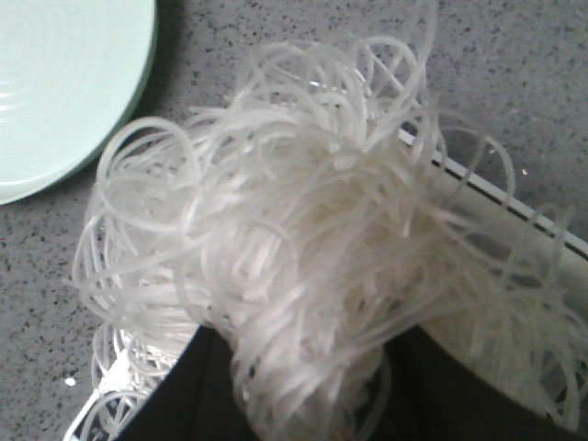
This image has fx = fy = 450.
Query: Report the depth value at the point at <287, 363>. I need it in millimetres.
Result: The point at <287, 363> sits about 89 mm away.
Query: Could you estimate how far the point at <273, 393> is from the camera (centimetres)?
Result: Somewhere near 8.8 cm.
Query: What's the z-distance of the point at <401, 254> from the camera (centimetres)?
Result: It's about 10.2 cm away.
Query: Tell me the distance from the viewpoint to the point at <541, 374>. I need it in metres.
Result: I'd say 0.162 m.
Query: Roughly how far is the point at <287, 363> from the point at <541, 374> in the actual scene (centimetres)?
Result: About 11.9 cm, straight-line.
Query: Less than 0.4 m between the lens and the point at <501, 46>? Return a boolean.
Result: true
